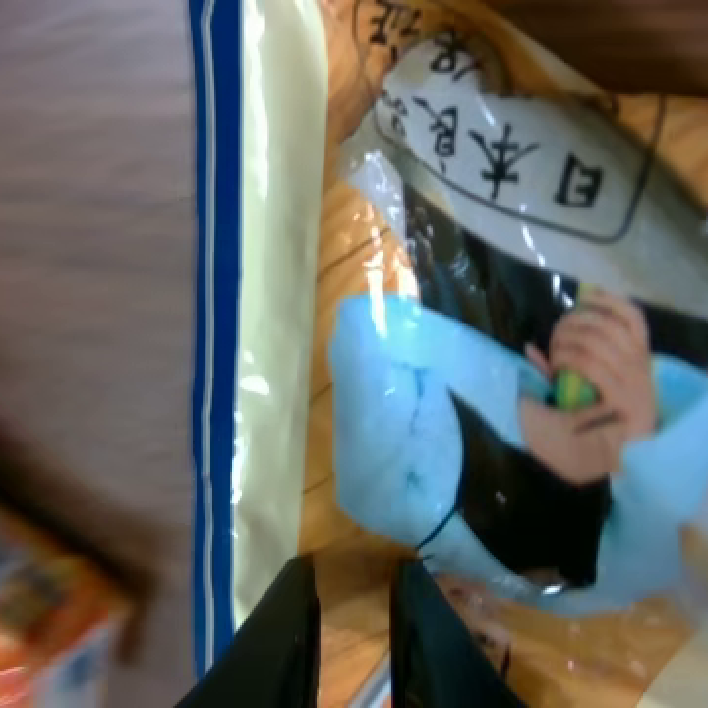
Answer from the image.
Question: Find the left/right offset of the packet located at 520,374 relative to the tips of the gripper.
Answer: The off-center distance of the packet located at 520,374 from the gripper centerline is 2.0 centimetres to the right.

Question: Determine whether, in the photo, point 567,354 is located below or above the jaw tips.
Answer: In the photo, point 567,354 is above the jaw tips.

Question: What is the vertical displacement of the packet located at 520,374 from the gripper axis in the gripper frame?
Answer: In the tool frame, the up-or-down offset from the tool line to the packet located at 520,374 is 3.7 centimetres up.

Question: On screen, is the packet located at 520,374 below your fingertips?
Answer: No.

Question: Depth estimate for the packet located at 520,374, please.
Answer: The distance between the lens and the packet located at 520,374 is 7.5 centimetres.

